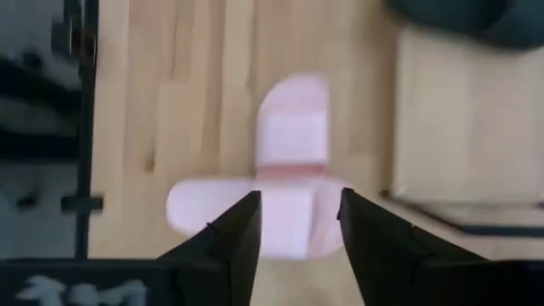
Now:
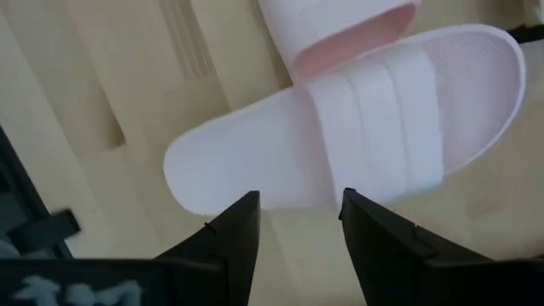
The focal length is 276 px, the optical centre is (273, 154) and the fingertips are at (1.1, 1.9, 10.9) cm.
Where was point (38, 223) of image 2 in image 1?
[80, 197]
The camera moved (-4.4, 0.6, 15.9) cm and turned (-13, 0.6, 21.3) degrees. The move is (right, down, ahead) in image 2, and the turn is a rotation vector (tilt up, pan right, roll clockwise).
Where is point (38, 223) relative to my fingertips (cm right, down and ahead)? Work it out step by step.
Match in image 1: (80, 197)
Lens distortion: small
With the camera's turn undone = (80, 197) rotated by (13, -0.6, -21.3) degrees = (100, 201)
Parallax in x = 100 − 38 = 62 px
Pixels from centre = 100 − 273 = -173 px
Depth = (focal length × move right − pixels from centre × move ahead) / parallax = (276 × (-4.4) − (-173) × 15.9) / 62 = (-1214.4 − (-2750.7)) / 62 = 1536.3 / 62 = 24.8 cm
Right of the camera ≈ -21.3 cm
Down from the camera ≈ 6.3 cm
Offset = (right, down, depth) − fingertips = (-21.3, 6.3, 24.8) − (1.1, 1.9, 10.9) = (-22.4, 4.4, 13.9) cm
If I closed now, would that point be between the fingertips? no
